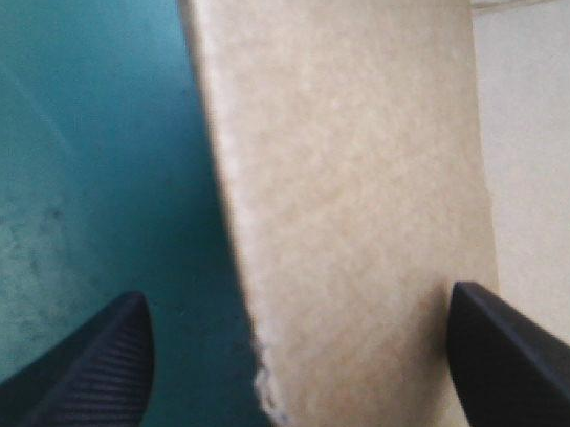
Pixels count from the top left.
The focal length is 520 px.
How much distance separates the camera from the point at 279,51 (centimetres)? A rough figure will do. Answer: Roughly 8 centimetres.
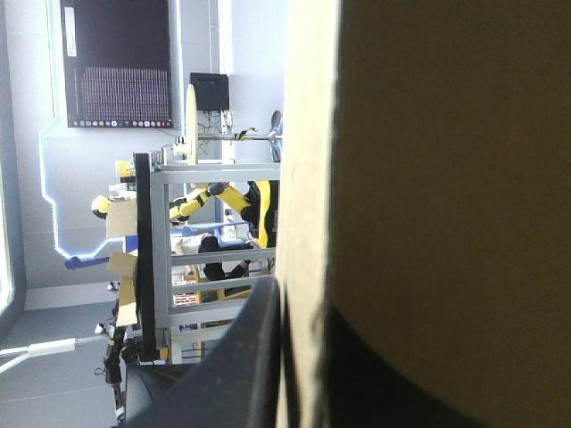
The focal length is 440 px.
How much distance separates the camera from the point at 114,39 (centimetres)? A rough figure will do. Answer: Roughly 506 centimetres.
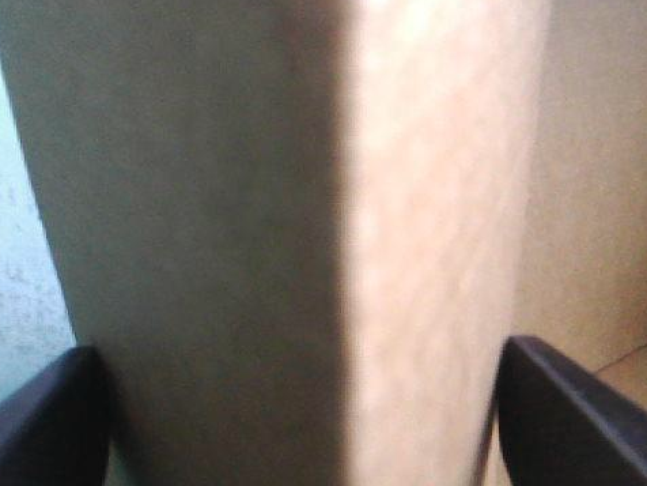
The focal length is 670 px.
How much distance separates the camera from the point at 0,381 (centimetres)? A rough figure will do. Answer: Roughly 32 centimetres.
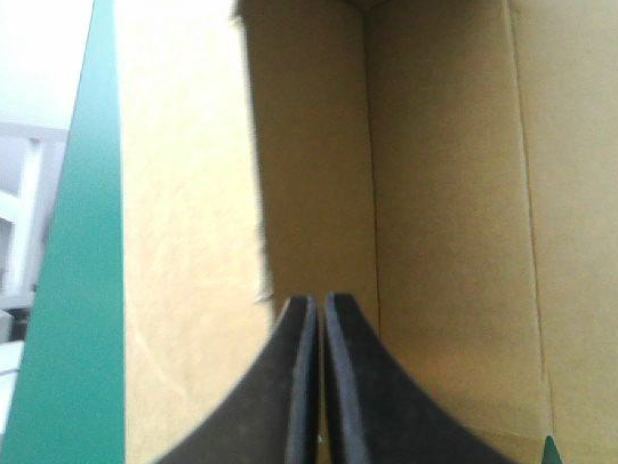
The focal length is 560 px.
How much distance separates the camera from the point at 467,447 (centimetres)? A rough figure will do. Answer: Roughly 7 centimetres.
